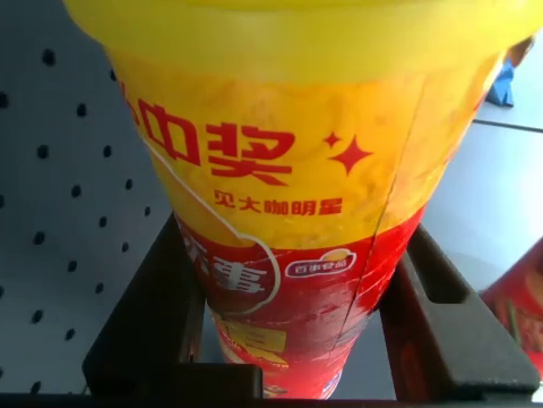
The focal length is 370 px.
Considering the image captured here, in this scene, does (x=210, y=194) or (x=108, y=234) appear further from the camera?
(x=108, y=234)

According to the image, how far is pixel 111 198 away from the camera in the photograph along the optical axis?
182 mm

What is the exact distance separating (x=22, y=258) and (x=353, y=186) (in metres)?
0.14

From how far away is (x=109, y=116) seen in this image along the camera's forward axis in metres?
0.17

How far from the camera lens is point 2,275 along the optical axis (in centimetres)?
13.3

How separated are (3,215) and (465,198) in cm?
32.3

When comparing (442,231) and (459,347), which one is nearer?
(459,347)

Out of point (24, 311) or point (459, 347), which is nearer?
point (459, 347)

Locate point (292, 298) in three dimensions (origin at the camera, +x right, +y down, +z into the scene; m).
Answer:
(0.004, 0.019, 0.076)

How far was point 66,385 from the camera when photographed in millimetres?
178

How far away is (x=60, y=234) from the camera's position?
155mm

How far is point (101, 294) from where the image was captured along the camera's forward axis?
190mm

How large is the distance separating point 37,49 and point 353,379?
0.792ft

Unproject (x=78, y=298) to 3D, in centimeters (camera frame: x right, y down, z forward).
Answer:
(-9.3, 4.6, 17.4)

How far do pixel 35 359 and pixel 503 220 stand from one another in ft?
1.08

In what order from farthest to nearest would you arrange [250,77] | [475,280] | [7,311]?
1. [475,280]
2. [7,311]
3. [250,77]

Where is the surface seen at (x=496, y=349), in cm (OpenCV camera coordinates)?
(4.3, 2.8, 7.1)

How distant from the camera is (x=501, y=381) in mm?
66

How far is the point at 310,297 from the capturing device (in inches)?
2.98

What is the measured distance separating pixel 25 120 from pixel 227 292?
105 mm

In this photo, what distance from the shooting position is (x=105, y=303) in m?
0.20

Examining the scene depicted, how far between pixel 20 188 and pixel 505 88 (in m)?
0.42

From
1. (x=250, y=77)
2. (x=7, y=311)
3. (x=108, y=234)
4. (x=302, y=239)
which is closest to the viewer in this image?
(x=250, y=77)
